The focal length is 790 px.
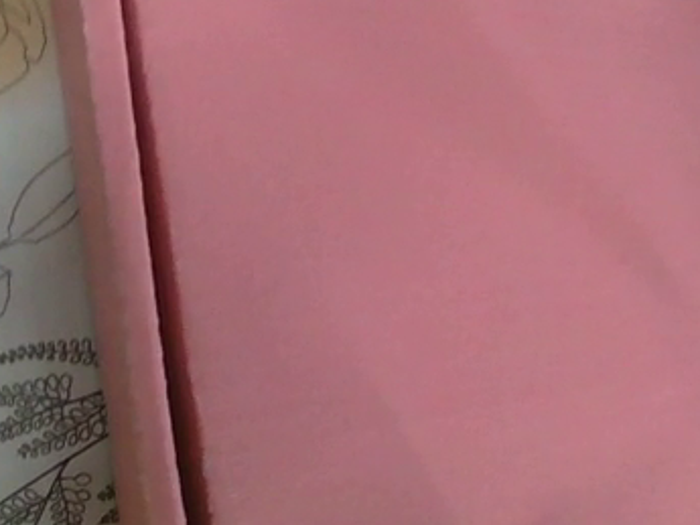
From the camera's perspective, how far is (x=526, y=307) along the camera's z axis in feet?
0.426

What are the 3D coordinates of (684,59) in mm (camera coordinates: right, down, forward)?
(68, -41, 166)

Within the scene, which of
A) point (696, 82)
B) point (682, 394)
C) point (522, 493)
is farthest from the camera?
point (696, 82)

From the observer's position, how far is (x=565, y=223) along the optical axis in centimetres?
13.8

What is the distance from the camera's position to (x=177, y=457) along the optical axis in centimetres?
9.8

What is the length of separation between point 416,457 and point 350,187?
4.0 cm

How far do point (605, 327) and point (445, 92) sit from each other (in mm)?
49

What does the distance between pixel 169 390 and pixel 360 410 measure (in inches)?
1.05

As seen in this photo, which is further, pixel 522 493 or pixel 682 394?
pixel 682 394

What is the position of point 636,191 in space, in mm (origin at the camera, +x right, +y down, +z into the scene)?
(53, -13, 149)

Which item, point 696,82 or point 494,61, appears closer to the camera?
point 494,61

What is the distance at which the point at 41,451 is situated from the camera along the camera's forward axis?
0.113 metres

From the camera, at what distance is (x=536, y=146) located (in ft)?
0.454

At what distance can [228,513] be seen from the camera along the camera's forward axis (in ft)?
0.316

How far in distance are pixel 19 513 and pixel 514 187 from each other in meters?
0.092

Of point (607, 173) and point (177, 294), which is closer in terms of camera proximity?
point (177, 294)

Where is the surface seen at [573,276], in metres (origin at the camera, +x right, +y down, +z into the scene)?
(0.038, 0.003, 0.137)

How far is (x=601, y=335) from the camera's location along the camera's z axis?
0.450 ft

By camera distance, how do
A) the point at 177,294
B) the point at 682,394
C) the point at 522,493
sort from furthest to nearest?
the point at 682,394 > the point at 522,493 > the point at 177,294

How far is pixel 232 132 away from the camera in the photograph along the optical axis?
11.0 cm

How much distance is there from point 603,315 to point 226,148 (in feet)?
0.238

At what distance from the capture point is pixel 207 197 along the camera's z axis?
10.5cm

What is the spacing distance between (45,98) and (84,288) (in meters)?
0.031
